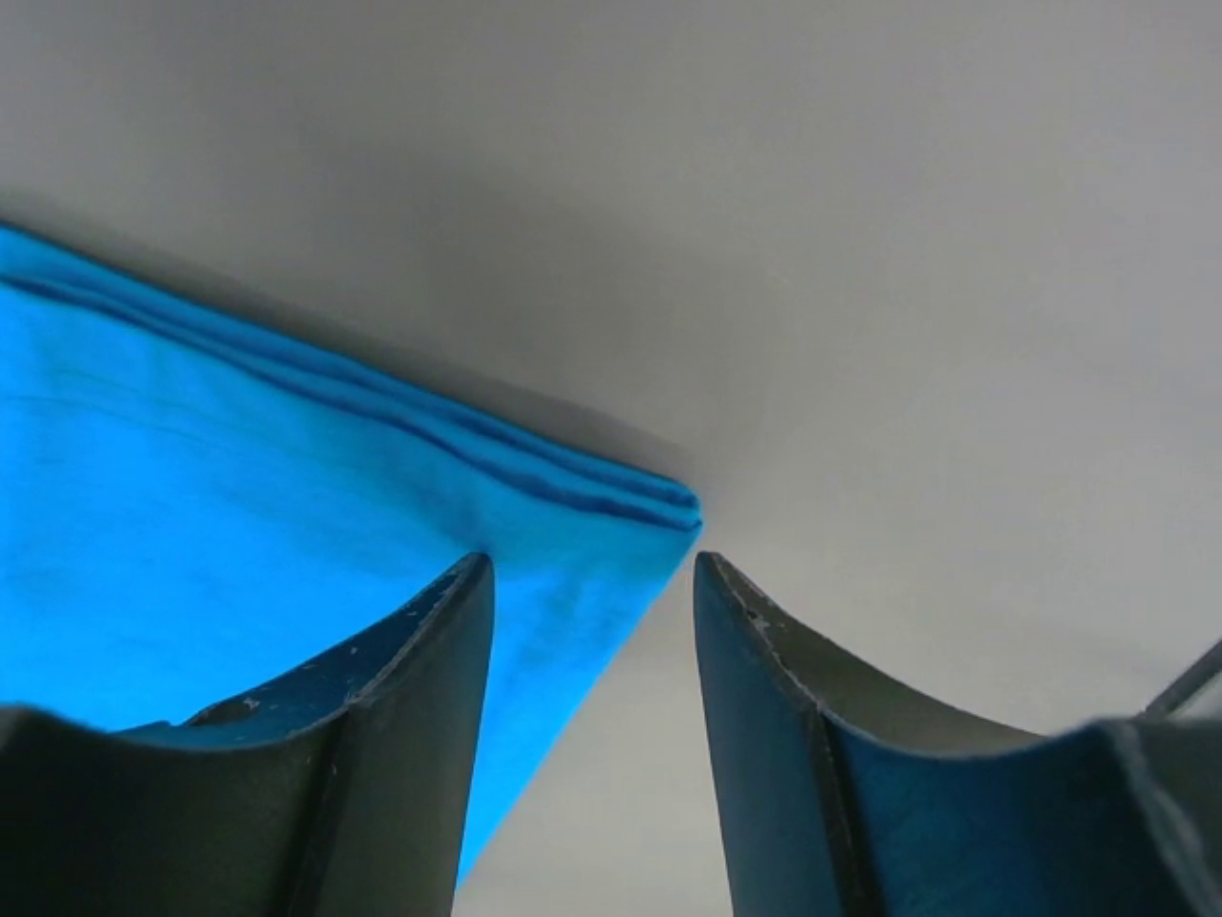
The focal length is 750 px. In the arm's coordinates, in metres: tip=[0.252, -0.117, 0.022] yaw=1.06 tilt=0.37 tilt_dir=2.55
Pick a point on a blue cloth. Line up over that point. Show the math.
Blue cloth: pixel (226, 495)
Spot straight below the gripper: (591, 542)
Error right in the image ≈ -0.070 m
Error up in the image ≈ 0.015 m
Image right, in the arm's axes = (cos(yaw), sin(yaw)) = (cos(1.06), sin(1.06)) = (0.489, 0.872)
Image up, in the arm's axes = (-sin(yaw), cos(yaw)) = (-0.872, 0.489)
Move = error right · image right + error up · image up = -0.070 · (0.489, 0.872) + 0.015 · (-0.872, 0.489) = (-0.047, -0.054) m
New position = tip + move = (0.252, -0.117) + (-0.047, -0.054) = (0.205, -0.171) m
Length of the move = √((-0.047)² + (-0.054)²) = 0.072 m
Lined up before the move (within 0.02 m)? 0.072 ≥ 0.02, so no
